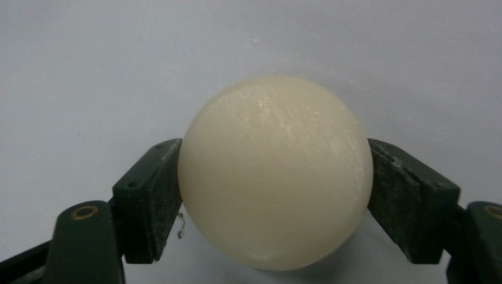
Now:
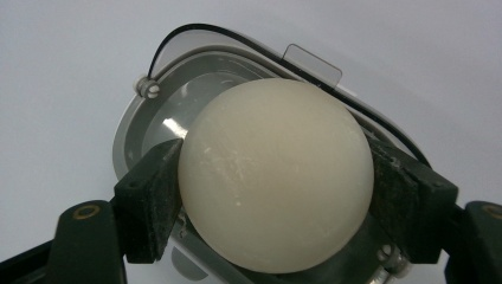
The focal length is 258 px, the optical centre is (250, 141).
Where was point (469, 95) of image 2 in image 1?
out of view
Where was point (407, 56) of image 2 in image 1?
out of view
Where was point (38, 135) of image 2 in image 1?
out of view
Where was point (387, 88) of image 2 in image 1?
out of view
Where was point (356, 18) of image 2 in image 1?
out of view
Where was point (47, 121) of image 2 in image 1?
out of view
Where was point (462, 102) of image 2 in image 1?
out of view
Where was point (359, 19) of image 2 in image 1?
out of view
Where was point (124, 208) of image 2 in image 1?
on the gripper
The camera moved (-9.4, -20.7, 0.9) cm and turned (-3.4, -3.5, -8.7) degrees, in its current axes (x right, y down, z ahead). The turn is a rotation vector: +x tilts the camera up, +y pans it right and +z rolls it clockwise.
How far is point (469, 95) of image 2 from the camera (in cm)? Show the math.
Same point in image 1: out of view, so can't triangulate
Estimated depth ≈ 13.5 cm
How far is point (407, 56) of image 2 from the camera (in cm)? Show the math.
Same point in image 1: out of view, so can't triangulate
Estimated depth ≈ 14.3 cm
